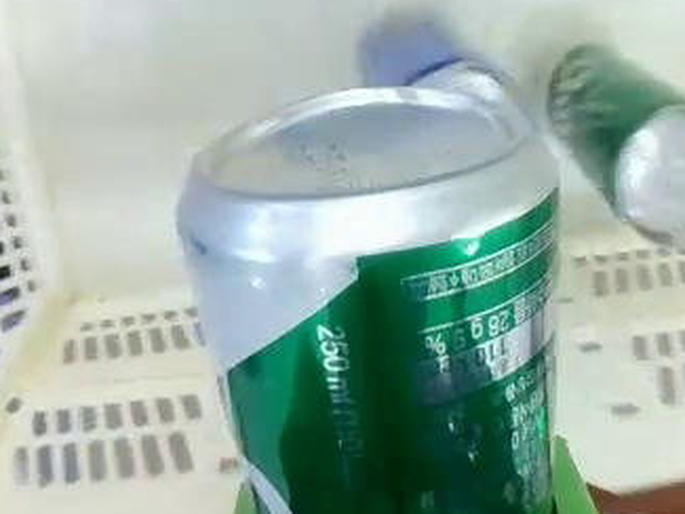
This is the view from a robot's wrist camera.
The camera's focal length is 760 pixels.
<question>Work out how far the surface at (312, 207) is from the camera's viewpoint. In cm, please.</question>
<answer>9.2 cm or so.</answer>
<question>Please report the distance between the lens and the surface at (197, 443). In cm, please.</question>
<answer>Its depth is about 28.0 cm.</answer>
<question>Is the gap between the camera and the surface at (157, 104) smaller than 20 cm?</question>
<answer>no</answer>
